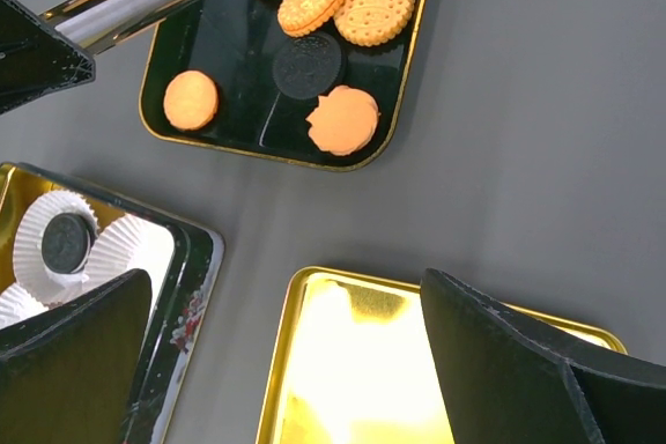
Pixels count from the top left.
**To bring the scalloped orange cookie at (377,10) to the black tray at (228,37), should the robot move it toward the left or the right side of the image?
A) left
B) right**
A) left

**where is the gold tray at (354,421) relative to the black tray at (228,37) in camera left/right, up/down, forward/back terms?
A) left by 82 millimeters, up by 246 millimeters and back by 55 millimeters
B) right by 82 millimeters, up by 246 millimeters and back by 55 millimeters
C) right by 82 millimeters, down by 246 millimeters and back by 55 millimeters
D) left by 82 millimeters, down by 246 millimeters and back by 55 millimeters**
C) right by 82 millimeters, down by 246 millimeters and back by 55 millimeters

